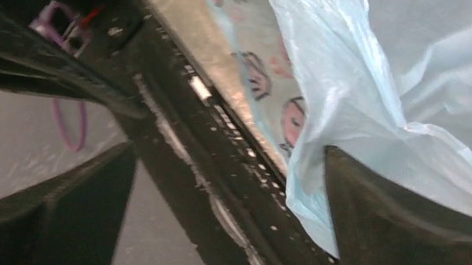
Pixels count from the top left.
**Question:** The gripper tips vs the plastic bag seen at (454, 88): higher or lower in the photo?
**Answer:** In the photo, the gripper tips appear lower than the plastic bag seen at (454, 88).

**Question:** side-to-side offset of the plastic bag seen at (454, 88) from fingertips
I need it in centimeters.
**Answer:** Roughly 18 centimeters to the right.

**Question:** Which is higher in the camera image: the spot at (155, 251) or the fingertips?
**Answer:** In the camera image, the fingertips appear higher than the spot at (155, 251).

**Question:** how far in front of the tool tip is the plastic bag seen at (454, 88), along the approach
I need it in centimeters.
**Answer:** The plastic bag seen at (454, 88): 12 centimeters.

